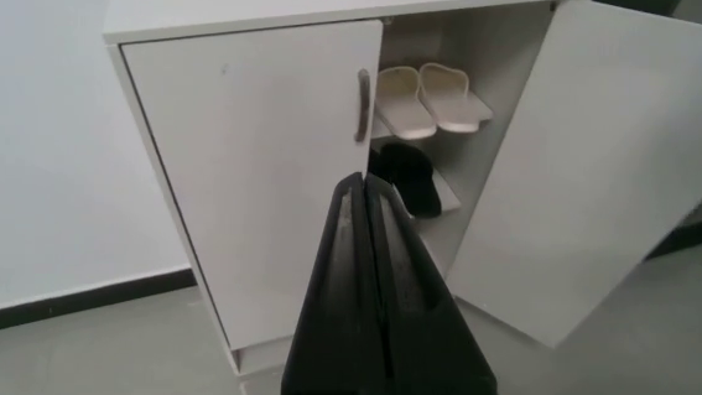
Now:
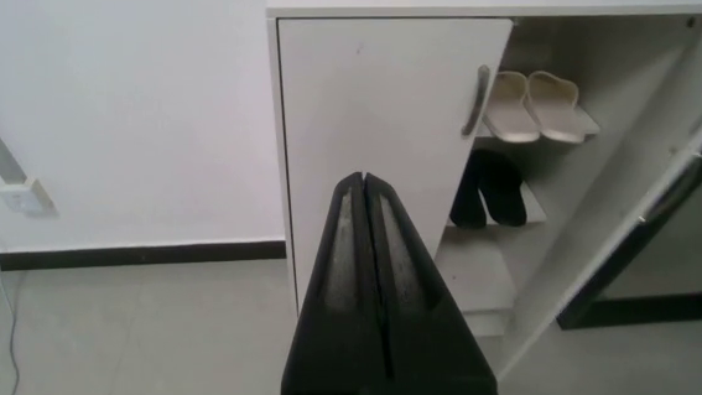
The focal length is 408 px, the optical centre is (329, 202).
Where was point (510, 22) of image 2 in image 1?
[380, 23]
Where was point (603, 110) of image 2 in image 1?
[493, 95]
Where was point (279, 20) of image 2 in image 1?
[122, 46]
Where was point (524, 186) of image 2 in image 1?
[436, 175]
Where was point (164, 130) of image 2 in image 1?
[43, 169]
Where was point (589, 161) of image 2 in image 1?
[488, 146]
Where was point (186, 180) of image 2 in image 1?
[82, 219]
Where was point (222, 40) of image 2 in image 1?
[89, 64]
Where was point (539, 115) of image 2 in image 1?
[434, 108]
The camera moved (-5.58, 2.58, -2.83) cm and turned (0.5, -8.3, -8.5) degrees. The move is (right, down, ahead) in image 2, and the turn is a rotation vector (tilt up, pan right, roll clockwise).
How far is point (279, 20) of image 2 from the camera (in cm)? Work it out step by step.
Match in image 1: (122, 46)
Lens distortion: small
Without the rotation = (122, 46) rotated by (-0.5, 8.3, 8.5) degrees = (215, 36)
Shift in x = 215 - 279 = -64 px
Pixels from centre = 215 - 329 = -114 px
Depth = (focal length * move right - pixels from centre * move ahead) / shift = (408 * (-5.58) - (-114) * (-2.83)) / (-64) = (-2276.64 - 322.62) / (-64) = -2599.26 / (-64) = 40.6 cm
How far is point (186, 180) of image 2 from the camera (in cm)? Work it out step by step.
Match in image 1: (82, 219)
Lens distortion: small
Without the rotation = (82, 219) rotated by (-0.5, 8.3, 8.5) degrees = (156, 191)
Shift in x = 156 - 186 = -30 px
Pixels from centre = 156 - 329 = -173 px
Depth = (focal length * move right - pixels from centre * move ahead) / shift = (408 * (-5.58) - (-173) * (-2.83)) / (-30) = (-2276.64 - 489.59) / (-30) = -2766.23 / (-30) = 92.2 cm
